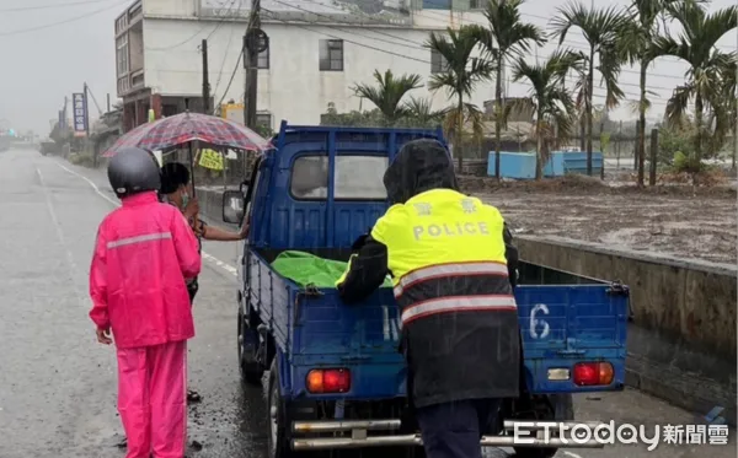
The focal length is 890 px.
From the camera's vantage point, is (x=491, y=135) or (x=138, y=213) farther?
(x=491, y=135)

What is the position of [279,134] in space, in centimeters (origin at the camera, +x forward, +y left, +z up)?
(663, 66, 70)

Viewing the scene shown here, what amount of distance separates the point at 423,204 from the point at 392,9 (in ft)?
147

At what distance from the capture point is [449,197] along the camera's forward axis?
3.54 metres

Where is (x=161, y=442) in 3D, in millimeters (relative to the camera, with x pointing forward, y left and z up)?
(4949, 1146, -1184)

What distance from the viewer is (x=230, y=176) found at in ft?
113

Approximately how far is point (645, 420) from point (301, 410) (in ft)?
9.25

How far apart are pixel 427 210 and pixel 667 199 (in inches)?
671

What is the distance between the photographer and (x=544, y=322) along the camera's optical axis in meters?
4.54

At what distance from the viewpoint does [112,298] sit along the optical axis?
482 cm

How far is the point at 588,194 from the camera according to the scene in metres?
22.7

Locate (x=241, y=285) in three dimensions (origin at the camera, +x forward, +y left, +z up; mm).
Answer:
(7598, 1081, -480)

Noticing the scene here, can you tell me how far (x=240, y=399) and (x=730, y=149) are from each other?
2091cm

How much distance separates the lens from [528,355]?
4.51 m

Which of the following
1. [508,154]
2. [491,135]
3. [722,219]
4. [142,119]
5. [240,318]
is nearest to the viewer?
[240,318]

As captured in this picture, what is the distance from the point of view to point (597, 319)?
4.61m

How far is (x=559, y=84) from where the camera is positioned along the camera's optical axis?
2388 centimetres

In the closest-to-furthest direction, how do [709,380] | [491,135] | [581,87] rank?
[709,380] → [581,87] → [491,135]

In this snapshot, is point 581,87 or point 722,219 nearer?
point 722,219

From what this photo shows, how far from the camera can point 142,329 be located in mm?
4809

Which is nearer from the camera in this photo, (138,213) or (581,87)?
(138,213)

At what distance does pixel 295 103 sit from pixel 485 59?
21.2m

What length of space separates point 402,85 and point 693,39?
11183mm
